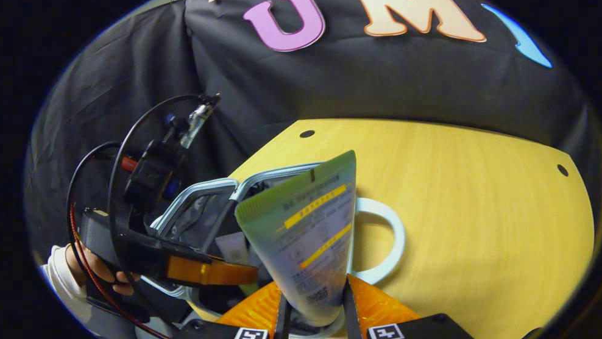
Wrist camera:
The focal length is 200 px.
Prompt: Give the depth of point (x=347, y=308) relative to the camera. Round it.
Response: 3 in

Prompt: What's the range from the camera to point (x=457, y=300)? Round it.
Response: 5 in

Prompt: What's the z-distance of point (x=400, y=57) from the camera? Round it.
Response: 17 in

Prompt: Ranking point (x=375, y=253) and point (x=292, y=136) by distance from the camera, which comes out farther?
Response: Point (x=292, y=136)

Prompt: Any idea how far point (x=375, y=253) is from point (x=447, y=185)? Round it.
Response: 9 in

